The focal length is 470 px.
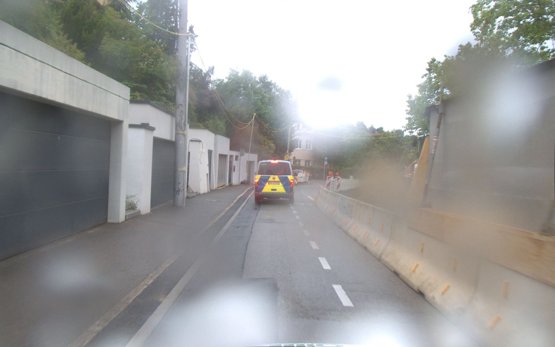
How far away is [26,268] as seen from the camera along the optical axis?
633 centimetres

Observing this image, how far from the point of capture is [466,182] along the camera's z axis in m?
6.32

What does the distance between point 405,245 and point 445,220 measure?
5.59ft

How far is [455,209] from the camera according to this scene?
19.9 feet

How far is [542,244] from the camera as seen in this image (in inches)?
149

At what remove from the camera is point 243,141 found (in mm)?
41862

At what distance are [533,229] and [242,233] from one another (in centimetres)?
780

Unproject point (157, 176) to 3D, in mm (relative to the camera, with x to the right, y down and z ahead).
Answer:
(-4322, 193, 16260)

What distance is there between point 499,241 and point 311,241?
574 centimetres

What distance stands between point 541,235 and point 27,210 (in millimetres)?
6993

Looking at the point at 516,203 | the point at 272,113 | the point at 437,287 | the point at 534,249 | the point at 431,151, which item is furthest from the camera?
the point at 272,113

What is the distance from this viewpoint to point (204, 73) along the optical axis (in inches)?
1535

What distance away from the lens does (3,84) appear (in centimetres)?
598

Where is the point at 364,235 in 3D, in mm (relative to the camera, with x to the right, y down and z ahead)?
(1769, 1325, 10037)

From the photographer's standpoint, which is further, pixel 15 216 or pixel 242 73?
pixel 242 73

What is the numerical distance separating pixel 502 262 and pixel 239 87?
151 ft

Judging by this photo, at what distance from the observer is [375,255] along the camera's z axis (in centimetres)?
853

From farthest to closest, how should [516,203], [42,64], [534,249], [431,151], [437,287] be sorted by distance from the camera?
1. [431,151]
2. [42,64]
3. [437,287]
4. [516,203]
5. [534,249]

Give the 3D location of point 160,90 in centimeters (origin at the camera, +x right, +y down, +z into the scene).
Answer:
(-799, -502, 3072)

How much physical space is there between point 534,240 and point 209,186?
2438 centimetres

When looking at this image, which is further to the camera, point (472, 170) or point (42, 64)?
point (42, 64)

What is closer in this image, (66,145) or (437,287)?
(437,287)

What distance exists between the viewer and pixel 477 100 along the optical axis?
6.08 meters
